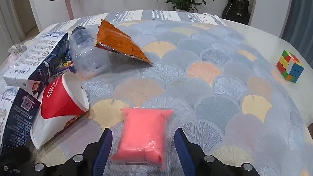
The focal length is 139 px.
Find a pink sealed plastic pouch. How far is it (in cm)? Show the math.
Position in the image: (143, 137)
Edges: (120, 131), (165, 139)
Size in the image = sqrt((165 - 120)^2 + (139 - 131)^2) = 46 px
Physical size ≈ 4.0 cm
Depth = focal length * physical size / size in the image = 139 * 4.0 / 46 = 12.1 cm
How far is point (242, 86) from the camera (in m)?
0.170
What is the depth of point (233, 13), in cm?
122.6
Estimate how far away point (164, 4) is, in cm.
133.8
